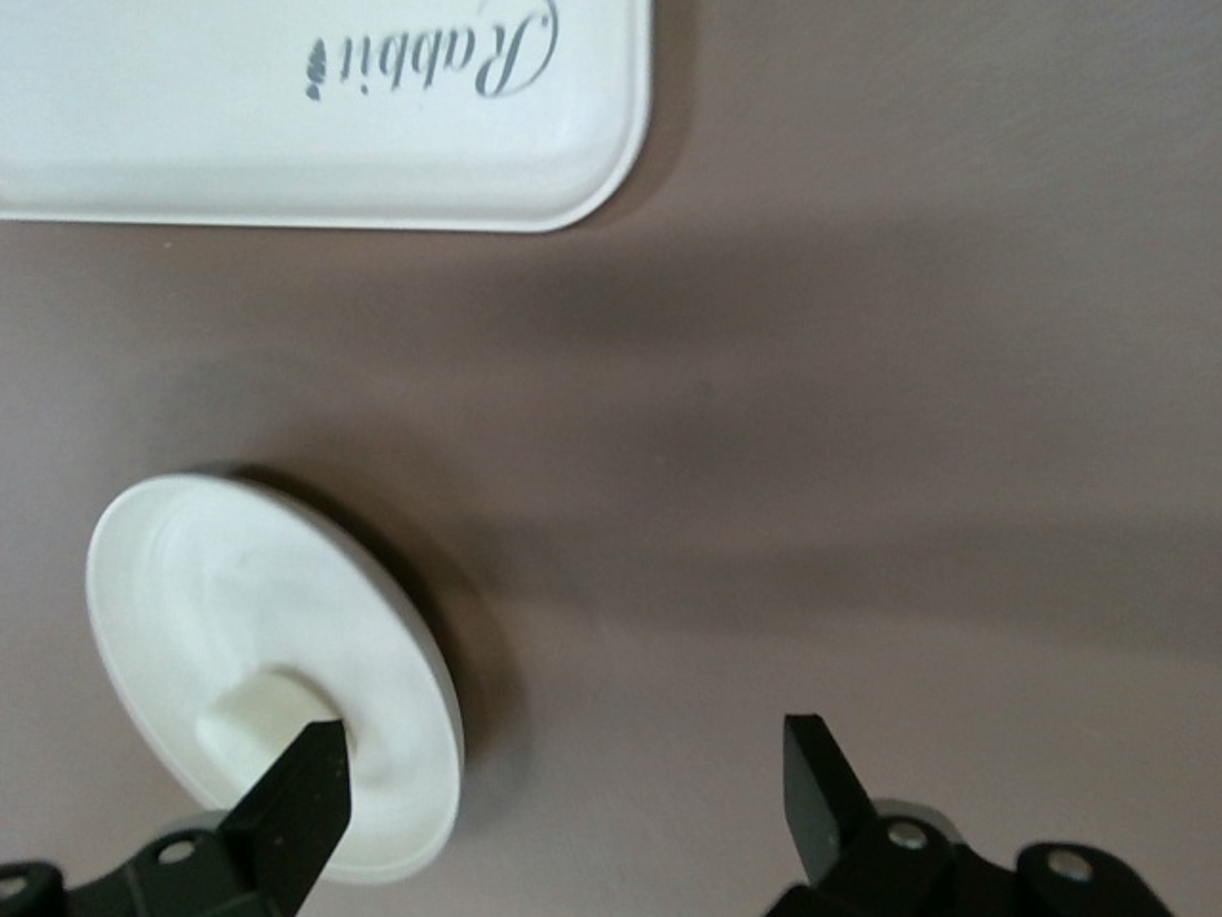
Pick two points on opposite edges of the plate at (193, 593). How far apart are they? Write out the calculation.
Real span ≈ 18.5 cm
Opposite edges: (111, 506), (445, 841)
Apparent span = sqrt((445 - 111)^2 + (841 - 506)^2) = 473 px
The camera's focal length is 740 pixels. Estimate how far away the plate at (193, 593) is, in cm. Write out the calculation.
Distance from the camera = focal length * real span / apparent span = 740 * 18.5 / 473 = 28.9 cm
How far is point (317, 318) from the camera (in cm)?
25.5
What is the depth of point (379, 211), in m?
0.225
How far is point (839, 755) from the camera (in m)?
0.128
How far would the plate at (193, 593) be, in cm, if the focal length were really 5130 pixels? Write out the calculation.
Distance from the camera = focal length * real span / apparent span = 5130 * 18.5 / 473 = 200.6 cm
